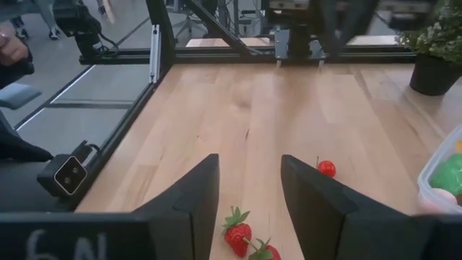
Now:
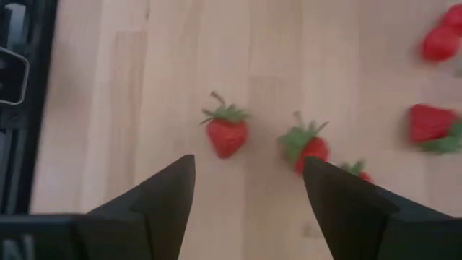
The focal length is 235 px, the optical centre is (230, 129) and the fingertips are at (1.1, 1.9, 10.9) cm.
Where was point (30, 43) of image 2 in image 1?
[92, 166]
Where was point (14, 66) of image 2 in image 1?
[80, 172]
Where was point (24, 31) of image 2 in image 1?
[91, 160]
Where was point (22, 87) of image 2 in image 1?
[77, 186]
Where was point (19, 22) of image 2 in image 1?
[91, 156]
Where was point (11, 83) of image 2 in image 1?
[74, 181]
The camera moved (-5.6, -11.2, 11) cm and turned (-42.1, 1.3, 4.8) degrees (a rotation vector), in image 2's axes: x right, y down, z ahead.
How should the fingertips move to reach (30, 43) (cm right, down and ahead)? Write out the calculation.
Same point in image 1: (92, 166)
Lens distortion: small
With the camera's turn undone = (92, 166) rotated by (42.1, -1.3, -4.8) degrees = (58, -10)
Shift in y = -10 - 43 = -53 px
Pixels from centre = -10 - 129 = -139 px
Depth = (focal length * move down - pixels from centre * move ahead) / shift = (235 * (-11.2) - (-139) * 11) / (-53) = (-2632 - (-1529)) / (-53) = -1103 / (-53) = 20.8 cm
Right of the camera = (x - centre x) * depth / focal length = (30 - 230) * 20.8 / 235 = -17.7 cm
Down from the camera = (y - centre y) * depth / focal length = (43 - 129) * 20.8 / 235 = -7.6 cm
From the fingertips = (right, down, depth) - fingertips = (-17.7, -7.6, 20.8) - (1.1, 1.9, 10.9) = (-18.8, -9.5, 9.9) cm
Between the fingers? no
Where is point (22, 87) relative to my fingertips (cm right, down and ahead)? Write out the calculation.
Same point in image 1: (77, 186)
Lens distortion: small
With the camera's turn undone = (77, 186) rotated by (42.1, -1.3, -4.8) degrees = (54, 17)
Shift in y = 17 - 87 = -70 px
Pixels from centre = 17 - 129 = -112 px
Depth = (focal length * move down - pixels from centre * move ahead) / shift = (235 * (-11.2) - (-112) * 11) / (-70) = (-2632 - (-1232)) / (-70) = -1400 / (-70) = 20.0 cm
Right of the camera = (x - centre x) * depth / focal length = (22 - 230) * 20.0 / 235 = -17.7 cm
Down from the camera = (y - centre y) * depth / focal length = (87 - 129) * 20.0 / 235 = -3.6 cm
From the fingertips = (right, down, depth) - fingertips = (-17.7, -3.6, 20.0) - (1.1, 1.9, 10.9) = (-18.8, -5.5, 9.1) cm
Between the fingers? no
